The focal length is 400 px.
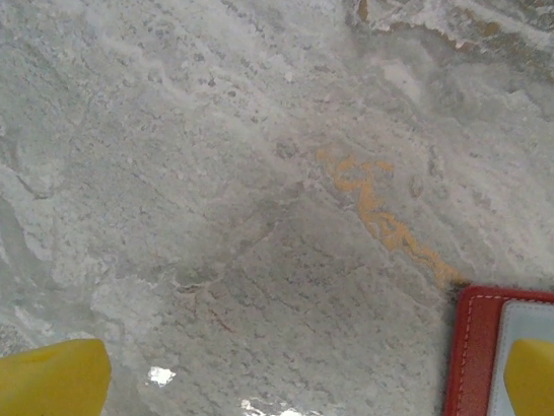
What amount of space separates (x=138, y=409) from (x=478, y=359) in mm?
122

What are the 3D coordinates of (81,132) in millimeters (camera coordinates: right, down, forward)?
(-70, -27, 146)

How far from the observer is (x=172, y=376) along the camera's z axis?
142mm

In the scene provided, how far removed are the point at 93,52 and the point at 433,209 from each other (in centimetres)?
13.4

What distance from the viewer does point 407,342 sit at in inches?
5.40

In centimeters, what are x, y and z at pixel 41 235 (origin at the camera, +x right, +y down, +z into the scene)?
(-8.4, 1.0, 14.6)

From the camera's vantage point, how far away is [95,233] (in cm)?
14.5

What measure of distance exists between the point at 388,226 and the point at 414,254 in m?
0.013

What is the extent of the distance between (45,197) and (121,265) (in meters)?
0.037

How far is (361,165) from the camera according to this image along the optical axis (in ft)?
0.458

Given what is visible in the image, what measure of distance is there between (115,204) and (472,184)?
127 mm

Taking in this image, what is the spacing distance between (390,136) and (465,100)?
30mm

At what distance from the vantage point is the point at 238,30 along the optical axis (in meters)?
0.143

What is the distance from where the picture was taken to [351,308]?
13.9cm

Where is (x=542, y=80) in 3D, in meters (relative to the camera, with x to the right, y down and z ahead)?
(0.095, -0.046, 0.136)

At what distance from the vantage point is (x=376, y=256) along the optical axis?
139 millimetres

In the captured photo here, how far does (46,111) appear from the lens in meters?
0.147

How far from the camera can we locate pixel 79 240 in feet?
0.477
